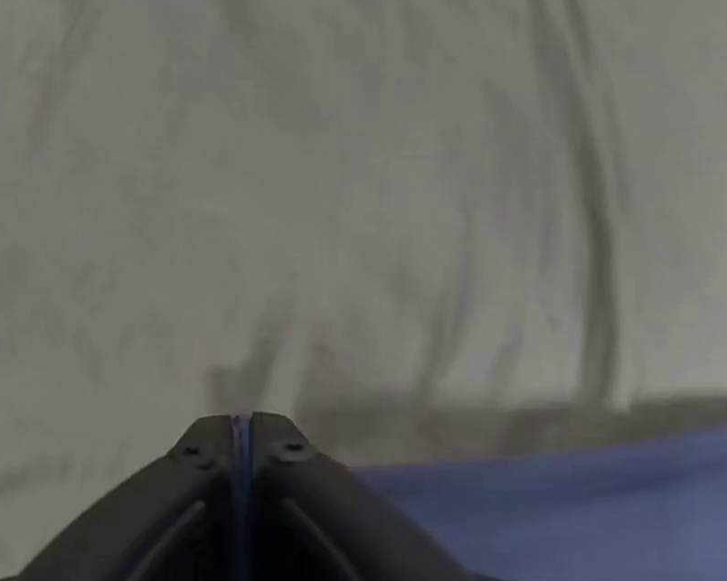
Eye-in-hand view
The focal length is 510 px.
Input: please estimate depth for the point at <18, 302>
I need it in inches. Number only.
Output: 5.7
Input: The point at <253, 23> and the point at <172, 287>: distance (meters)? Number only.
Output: 0.124
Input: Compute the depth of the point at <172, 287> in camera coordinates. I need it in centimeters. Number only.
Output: 16.0
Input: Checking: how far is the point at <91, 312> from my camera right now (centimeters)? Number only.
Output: 15.0
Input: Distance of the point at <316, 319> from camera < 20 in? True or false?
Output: True.
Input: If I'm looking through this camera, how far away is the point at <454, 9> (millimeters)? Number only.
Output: 234
